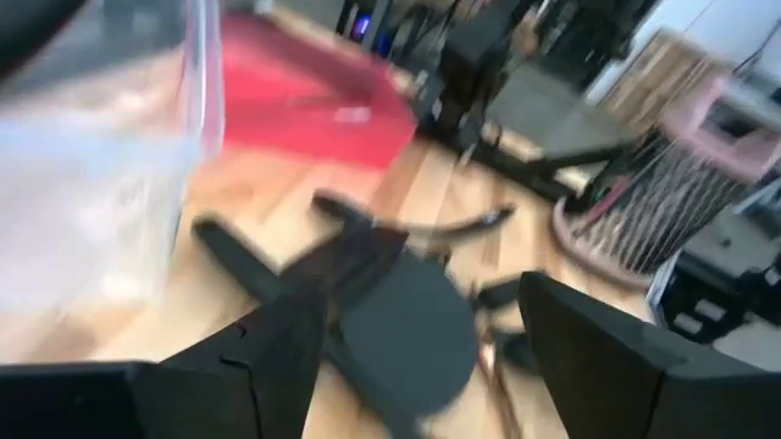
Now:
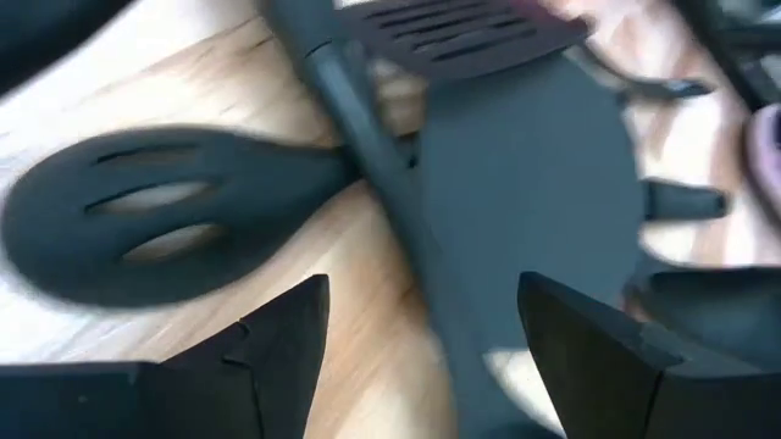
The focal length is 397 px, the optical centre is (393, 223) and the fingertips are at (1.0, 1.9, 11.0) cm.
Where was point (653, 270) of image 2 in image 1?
[504, 340]
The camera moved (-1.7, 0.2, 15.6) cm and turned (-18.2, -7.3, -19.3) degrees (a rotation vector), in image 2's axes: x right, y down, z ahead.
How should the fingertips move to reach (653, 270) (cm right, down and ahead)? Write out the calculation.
Same point in image 1: (504, 340)
Lens distortion: small
Without the rotation = (504, 340) rotated by (18.2, 7.3, 19.3) degrees = (528, 252)
Parallax in x = 528 - 653 = -125 px
Pixels from centre = 528 - 393 = 135 px
Depth = (focal length * move right - pixels from centre * move ahead) / parallax = (397 * (-1.7) - 135 * 15.6) / (-125) = (-674.9 - 2106) / (-125) = -2780.9 / (-125) = 22.2 cm
Right of the camera ≈ 14.8 cm
Down from the camera ≈ 2.7 cm
From the fingertips = (right, down, depth) - fingertips = (14.8, 2.7, 22.2) - (1.0, 1.9, 11.0) = (13.8, 0.8, 11.2) cm
Between the fingers? no
